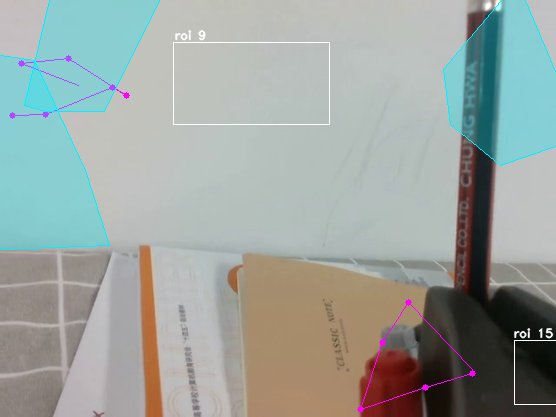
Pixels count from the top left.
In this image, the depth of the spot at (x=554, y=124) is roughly 19.0 in.
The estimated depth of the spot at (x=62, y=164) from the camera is 14.3 in.
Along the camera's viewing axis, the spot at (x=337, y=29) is 14.6 in out.
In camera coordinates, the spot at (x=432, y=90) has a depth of 16.6 in.
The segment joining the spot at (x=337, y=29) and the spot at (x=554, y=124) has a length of 9.5 in.
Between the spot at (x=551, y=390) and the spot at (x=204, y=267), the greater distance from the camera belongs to the spot at (x=204, y=267).
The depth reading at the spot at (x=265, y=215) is 17.1 in.
